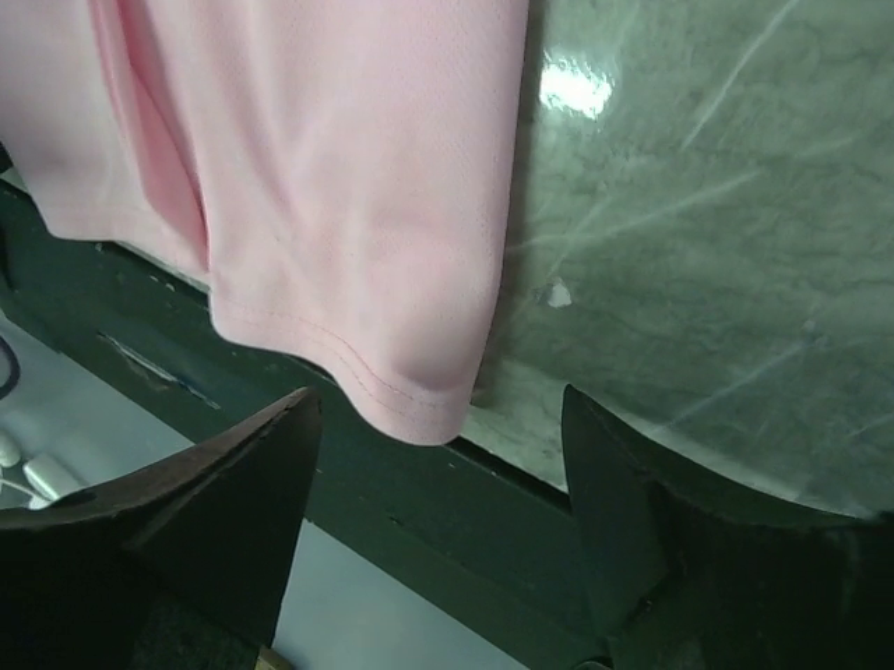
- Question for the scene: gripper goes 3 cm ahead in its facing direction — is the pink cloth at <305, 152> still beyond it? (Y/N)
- Y
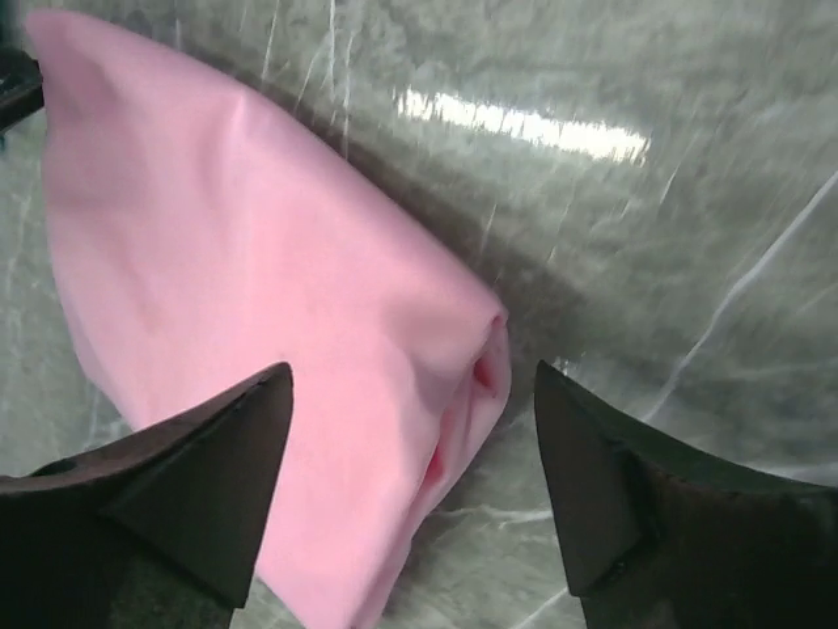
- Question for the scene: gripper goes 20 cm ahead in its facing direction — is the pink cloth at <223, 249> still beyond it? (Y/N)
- N
